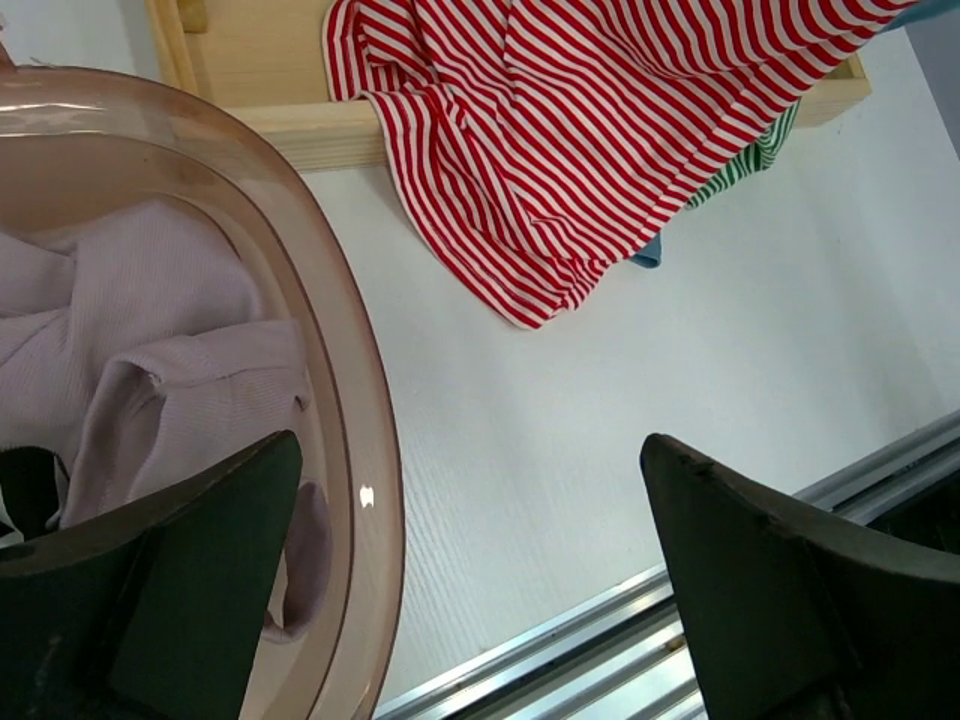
| lateral correction for the lilac garment @ (144, 366) | left |
| the lilac garment @ (144, 366) forward offset from the jaw tips along the tool axis (cm) | 5.5 |
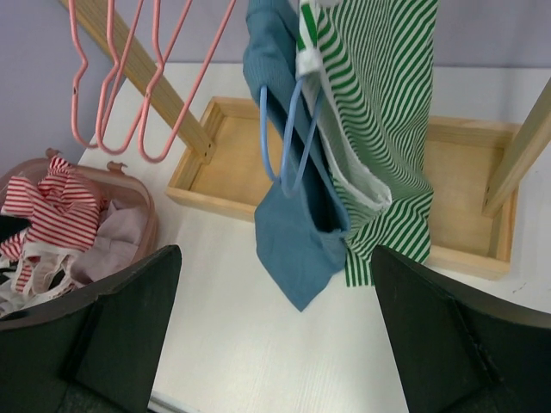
| lateral correction for the blue garment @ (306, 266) | right |
| the blue garment forward offset from the jaw tips along the tool axis (cm) | 20.2 |
